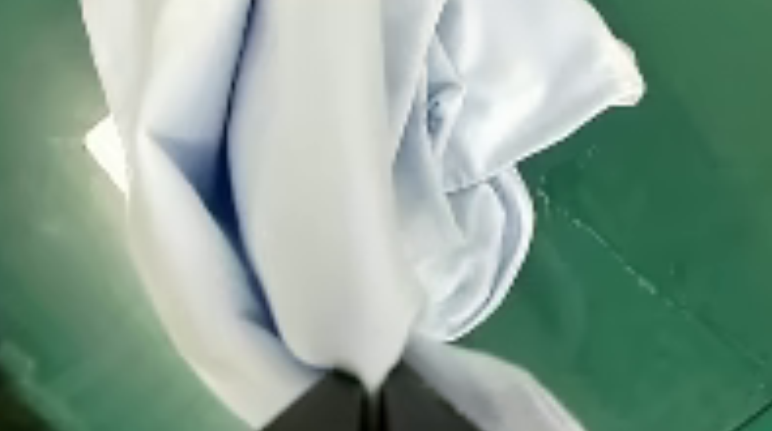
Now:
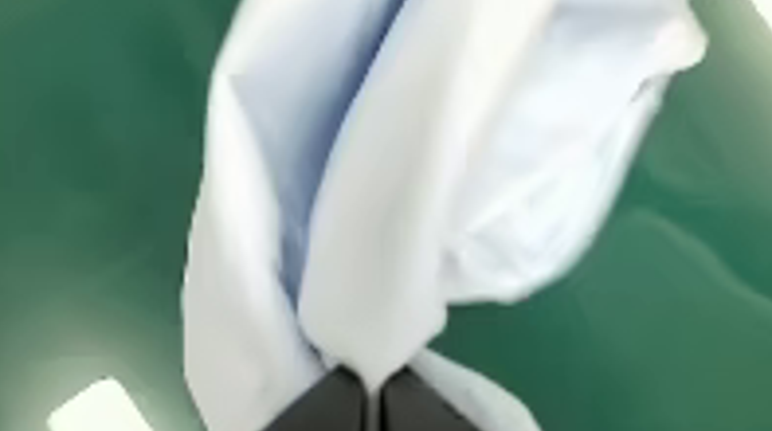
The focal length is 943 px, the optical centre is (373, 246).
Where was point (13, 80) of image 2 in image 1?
out of view
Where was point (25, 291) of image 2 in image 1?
[38, 45]
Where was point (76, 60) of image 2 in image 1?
out of view
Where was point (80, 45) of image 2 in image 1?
out of view
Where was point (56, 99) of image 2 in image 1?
out of view
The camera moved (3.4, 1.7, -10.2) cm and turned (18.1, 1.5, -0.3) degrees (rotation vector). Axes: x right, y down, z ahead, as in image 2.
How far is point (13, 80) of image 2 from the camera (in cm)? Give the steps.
In image 1: out of view, so can't triangulate
Estimated depth ≈ 48.6 cm
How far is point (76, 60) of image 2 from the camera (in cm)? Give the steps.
In image 1: out of view, so can't triangulate
Estimated depth ≈ 49.1 cm
